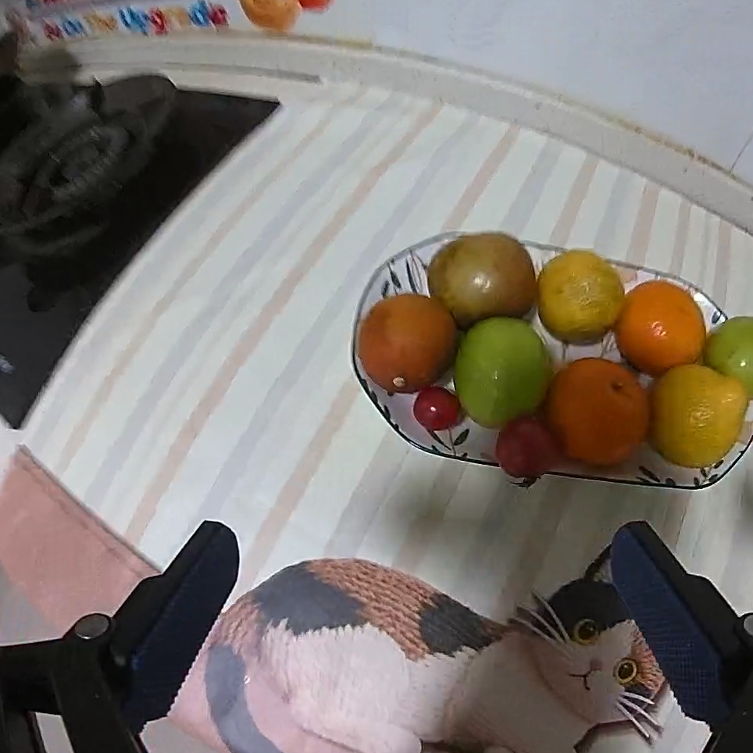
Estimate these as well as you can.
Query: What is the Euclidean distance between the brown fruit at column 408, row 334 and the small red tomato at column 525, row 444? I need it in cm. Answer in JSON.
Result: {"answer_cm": 8.1}
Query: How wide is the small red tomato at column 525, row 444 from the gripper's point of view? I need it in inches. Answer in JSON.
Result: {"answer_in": 1.2}
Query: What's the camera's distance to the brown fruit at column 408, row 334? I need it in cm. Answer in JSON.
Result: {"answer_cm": 24.5}
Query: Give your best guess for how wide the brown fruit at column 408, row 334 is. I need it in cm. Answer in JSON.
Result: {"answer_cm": 5.3}
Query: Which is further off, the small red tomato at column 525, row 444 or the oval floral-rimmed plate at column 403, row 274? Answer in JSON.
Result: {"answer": "oval floral-rimmed plate"}
